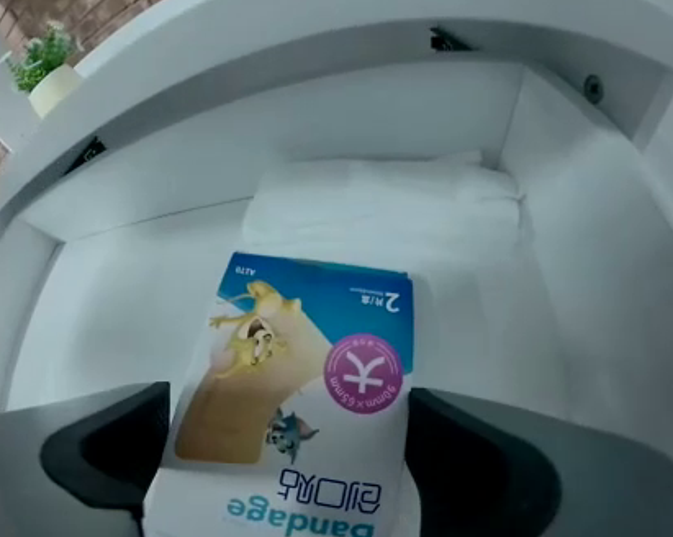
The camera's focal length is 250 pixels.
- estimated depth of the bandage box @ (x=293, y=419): 85 mm
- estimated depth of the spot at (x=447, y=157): 148 mm
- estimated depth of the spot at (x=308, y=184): 156 mm
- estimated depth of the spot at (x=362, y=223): 147 mm
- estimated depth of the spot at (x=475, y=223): 138 mm
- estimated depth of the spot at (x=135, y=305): 154 mm
